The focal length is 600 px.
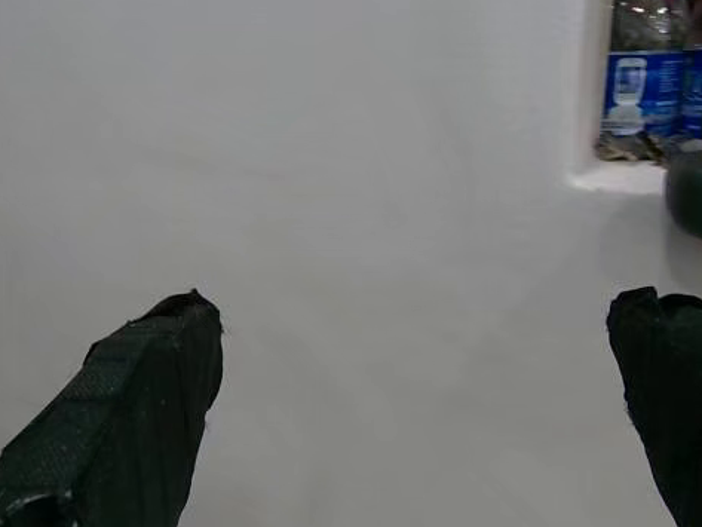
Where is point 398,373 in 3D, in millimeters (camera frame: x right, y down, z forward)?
(27, 61, 338)

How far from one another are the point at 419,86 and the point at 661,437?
0.21 m

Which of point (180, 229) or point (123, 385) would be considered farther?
point (180, 229)

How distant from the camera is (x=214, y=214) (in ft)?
1.17

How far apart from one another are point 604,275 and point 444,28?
0.419ft

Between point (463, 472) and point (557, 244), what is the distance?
0.15m

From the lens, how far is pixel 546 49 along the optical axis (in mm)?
243

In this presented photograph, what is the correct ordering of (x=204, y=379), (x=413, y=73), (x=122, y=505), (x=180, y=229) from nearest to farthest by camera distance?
(x=122, y=505) < (x=204, y=379) < (x=413, y=73) < (x=180, y=229)

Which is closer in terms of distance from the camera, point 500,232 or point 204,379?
point 204,379

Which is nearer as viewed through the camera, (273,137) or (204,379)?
(204,379)

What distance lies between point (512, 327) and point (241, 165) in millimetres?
168

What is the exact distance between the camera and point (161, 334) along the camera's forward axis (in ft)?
0.28

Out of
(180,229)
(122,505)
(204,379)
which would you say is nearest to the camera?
(122,505)

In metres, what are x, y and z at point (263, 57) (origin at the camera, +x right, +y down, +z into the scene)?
(-0.044, -0.104, 0.302)

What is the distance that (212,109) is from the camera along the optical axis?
0.33 m

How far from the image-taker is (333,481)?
1.299 feet

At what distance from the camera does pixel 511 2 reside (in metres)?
0.24

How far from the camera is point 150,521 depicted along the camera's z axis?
76mm

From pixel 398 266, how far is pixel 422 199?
0.04 meters

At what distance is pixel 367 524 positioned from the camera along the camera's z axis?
397 millimetres

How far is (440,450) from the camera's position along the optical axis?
1.131 ft

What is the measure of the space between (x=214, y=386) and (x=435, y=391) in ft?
0.79

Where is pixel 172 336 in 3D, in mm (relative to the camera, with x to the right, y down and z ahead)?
(-25, 10, 85)
